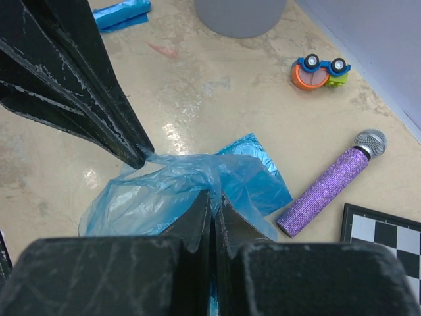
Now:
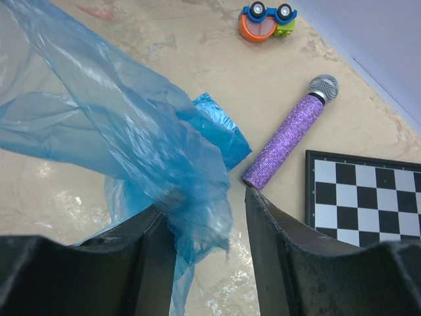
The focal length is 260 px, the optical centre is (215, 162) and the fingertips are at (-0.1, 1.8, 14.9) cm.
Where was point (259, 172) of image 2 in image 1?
[294, 219]
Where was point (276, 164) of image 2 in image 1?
[312, 213]
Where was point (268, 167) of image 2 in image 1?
[304, 215]
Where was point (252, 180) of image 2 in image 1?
[287, 225]
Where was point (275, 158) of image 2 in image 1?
[312, 208]
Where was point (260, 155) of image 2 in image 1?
[297, 202]
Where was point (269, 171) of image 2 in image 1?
[304, 219]
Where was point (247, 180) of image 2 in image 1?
[280, 225]
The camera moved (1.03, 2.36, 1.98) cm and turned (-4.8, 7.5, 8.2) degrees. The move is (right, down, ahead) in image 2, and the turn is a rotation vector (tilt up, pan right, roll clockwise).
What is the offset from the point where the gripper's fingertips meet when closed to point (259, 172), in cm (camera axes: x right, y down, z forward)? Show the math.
In image 1: (294, 219)
Lens distortion: small, but there's too little parallax to triangulate reliably
Estimated depth ~ 39.3 cm
Right of the camera = (x - centre x) * depth / focal length = (259 - 215) * 39.3 / 260 = 6.7 cm
Down from the camera = (y - centre y) * depth / focal length = (172 - 162) * 39.3 / 260 = 1.5 cm
Offset = (right, down, depth) - fingertips = (6.7, 1.5, 39.3) - (-0.1, 1.8, 14.9) = (6.8, -0.3, 24.4) cm
Between the fingers? no
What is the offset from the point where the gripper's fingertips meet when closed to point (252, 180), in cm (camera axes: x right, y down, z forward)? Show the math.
In image 1: (287, 225)
Lens distortion: small, but there's too little parallax to triangulate reliably
Estimated depth ~ 39.0 cm
Right of the camera = (x - centre x) * depth / focal length = (252 - 215) * 39.0 / 260 = 5.5 cm
Down from the camera = (y - centre y) * depth / focal length = (180 - 162) * 39.0 / 260 = 2.7 cm
Offset = (right, down, depth) - fingertips = (5.5, 2.7, 39.0) - (-0.1, 1.8, 14.9) = (5.6, 0.9, 24.1) cm
Between the fingers? no
